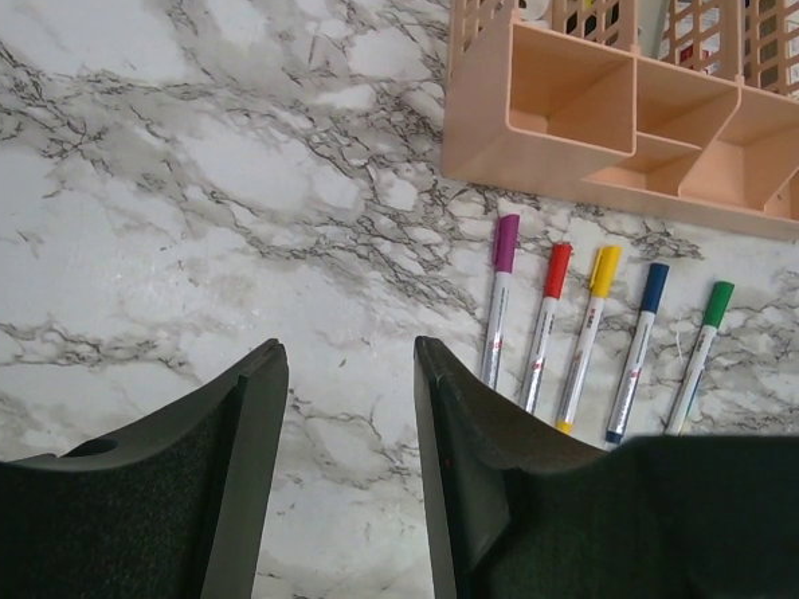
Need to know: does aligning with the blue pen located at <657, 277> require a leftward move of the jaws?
nope
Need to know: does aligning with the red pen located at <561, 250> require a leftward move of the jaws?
nope
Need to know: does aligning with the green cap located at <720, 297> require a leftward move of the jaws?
nope
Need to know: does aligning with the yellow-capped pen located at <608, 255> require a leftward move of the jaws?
nope
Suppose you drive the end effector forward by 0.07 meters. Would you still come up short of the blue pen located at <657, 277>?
yep
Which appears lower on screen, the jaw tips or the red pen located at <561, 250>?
the jaw tips
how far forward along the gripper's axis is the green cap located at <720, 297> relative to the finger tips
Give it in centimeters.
16.8 centimeters
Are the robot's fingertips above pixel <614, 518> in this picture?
yep
